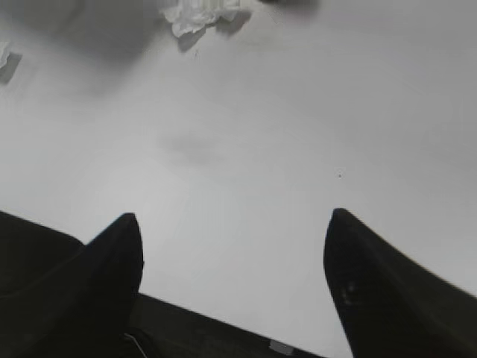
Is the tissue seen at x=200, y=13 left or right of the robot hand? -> Relative to the end effector, the tissue seen at x=200, y=13 falls on the left.
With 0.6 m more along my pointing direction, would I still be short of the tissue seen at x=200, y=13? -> No
